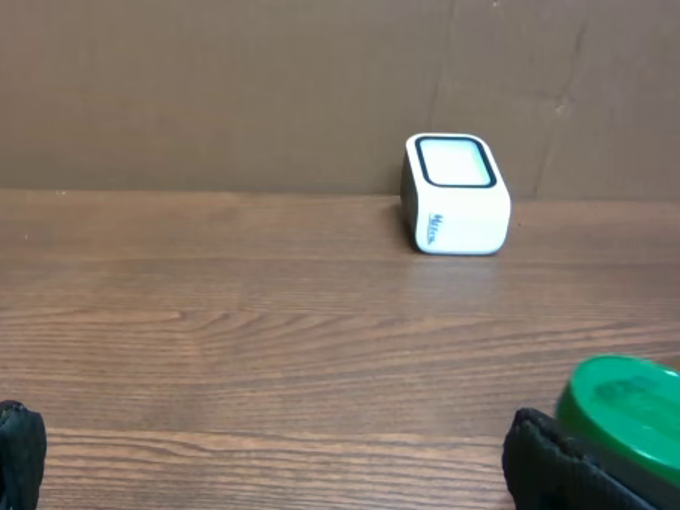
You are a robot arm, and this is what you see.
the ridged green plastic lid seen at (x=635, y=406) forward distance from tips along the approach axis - 9 centimeters
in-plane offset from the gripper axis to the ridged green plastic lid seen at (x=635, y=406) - Right: 16 centimeters / down: 8 centimeters
